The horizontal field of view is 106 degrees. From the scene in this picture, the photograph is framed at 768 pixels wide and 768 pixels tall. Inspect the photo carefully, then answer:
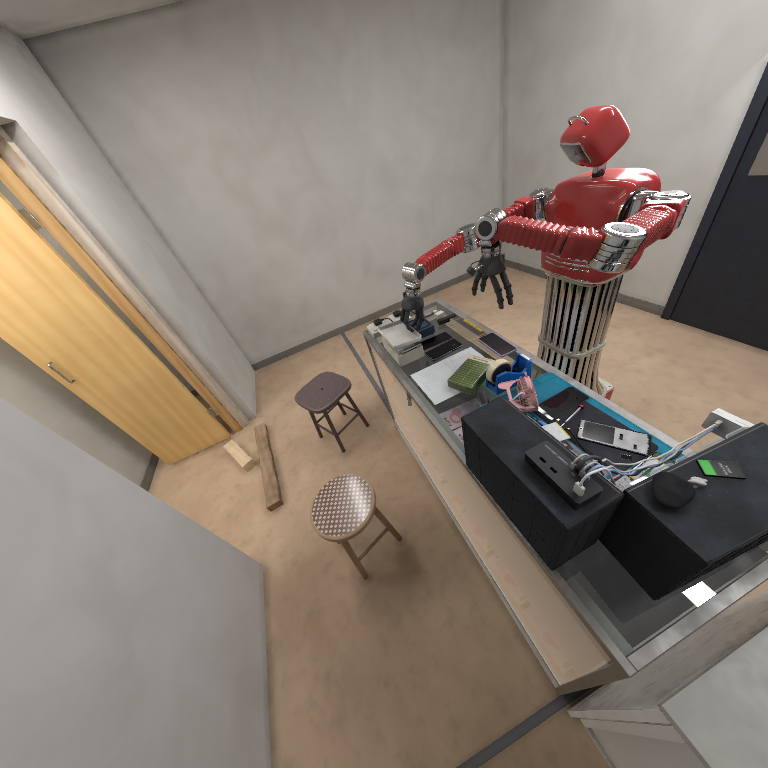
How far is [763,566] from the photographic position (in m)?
0.532

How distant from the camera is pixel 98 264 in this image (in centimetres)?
163.1

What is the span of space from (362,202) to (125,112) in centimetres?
176.7

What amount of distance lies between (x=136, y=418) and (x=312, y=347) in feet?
5.676

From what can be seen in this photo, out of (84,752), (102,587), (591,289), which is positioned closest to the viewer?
(84,752)

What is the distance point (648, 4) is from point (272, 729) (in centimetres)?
414.3

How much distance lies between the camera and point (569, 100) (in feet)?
7.363

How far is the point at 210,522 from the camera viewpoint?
191.8cm

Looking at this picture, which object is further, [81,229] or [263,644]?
[81,229]

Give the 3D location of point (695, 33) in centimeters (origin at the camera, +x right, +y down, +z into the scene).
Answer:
(170.7, -192.0, 156.3)

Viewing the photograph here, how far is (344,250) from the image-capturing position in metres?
2.950

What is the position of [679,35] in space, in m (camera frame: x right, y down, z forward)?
(1.674, -1.974, 1.616)

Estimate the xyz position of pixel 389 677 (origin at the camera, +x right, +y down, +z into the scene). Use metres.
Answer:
(0.022, 1.191, 1.157)

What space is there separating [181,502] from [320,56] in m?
3.495

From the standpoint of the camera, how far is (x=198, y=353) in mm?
2145

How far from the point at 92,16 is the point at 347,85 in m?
1.565

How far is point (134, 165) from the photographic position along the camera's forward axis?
6.893ft

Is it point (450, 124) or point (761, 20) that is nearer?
point (761, 20)

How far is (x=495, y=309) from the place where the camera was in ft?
9.768

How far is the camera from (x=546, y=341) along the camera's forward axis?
1.472 m

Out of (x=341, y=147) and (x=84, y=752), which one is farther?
(x=341, y=147)

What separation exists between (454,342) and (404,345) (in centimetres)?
24.8

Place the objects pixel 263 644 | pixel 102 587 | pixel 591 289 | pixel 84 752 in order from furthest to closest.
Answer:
pixel 263 644 → pixel 591 289 → pixel 102 587 → pixel 84 752
